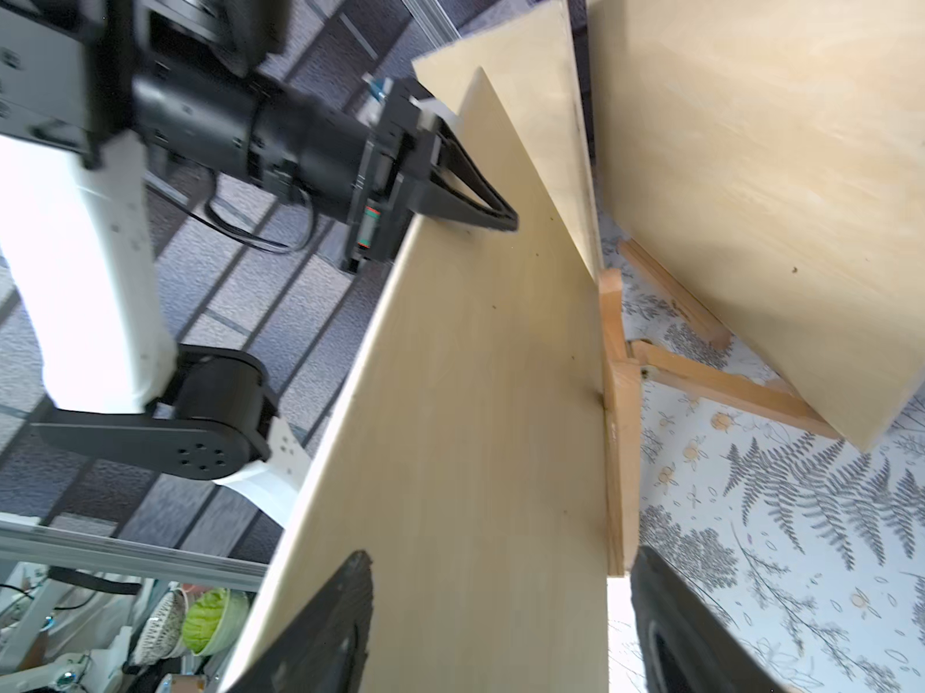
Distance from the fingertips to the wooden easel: 149 mm.
